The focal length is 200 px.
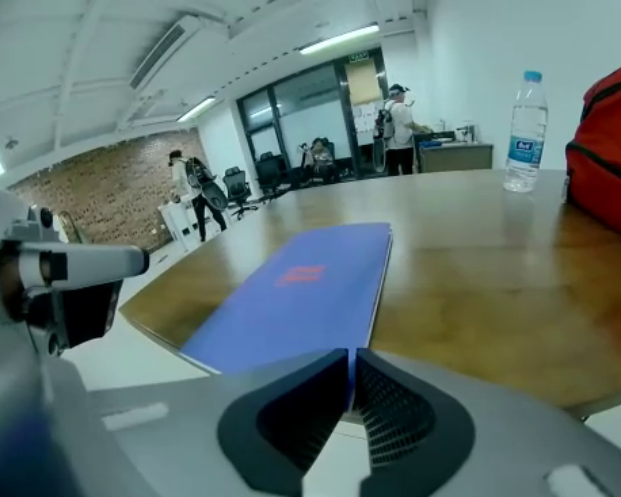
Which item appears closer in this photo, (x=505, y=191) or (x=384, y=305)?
(x=384, y=305)

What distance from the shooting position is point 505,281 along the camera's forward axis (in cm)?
11.7

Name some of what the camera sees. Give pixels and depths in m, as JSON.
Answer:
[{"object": "notebook", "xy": [300, 285], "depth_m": 0.189}]

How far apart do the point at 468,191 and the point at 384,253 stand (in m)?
0.258

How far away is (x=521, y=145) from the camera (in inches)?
8.11

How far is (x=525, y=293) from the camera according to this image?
0.099 meters

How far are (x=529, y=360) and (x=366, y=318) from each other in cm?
10.8

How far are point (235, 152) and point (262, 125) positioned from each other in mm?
846

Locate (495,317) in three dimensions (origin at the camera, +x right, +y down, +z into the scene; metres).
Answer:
(0.120, 0.047, 0.097)

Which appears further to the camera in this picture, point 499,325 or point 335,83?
point 335,83

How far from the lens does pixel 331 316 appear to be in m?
0.148

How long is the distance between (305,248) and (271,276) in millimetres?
64

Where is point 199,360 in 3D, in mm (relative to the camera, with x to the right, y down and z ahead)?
(-94, 90, 152)

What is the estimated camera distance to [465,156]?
1024 millimetres

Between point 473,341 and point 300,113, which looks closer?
point 473,341

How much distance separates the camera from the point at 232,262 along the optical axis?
0.301 metres

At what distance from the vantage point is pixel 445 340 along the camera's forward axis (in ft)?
0.331

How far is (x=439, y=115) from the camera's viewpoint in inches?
87.89
